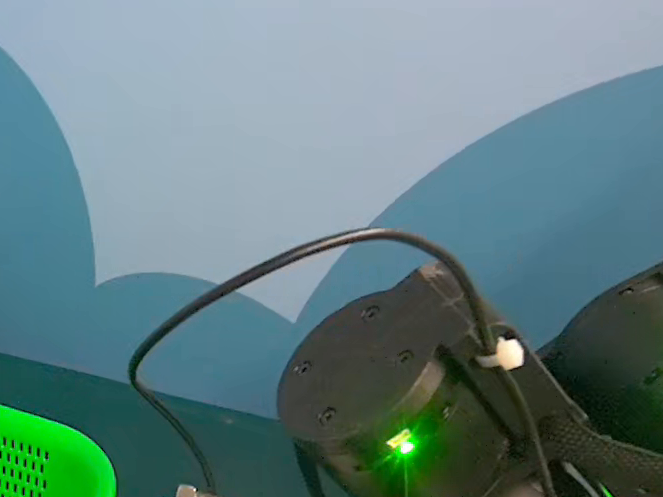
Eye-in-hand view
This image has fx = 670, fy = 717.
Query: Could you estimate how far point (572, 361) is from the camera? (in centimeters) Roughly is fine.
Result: About 26cm.
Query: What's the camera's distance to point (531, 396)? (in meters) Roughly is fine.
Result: About 0.23m.
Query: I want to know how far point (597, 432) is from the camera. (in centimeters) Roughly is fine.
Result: About 25cm.
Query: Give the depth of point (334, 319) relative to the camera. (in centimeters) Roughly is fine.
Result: About 26cm.
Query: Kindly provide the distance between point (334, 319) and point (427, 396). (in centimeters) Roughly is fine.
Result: About 5cm.
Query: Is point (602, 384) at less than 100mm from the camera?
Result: No.
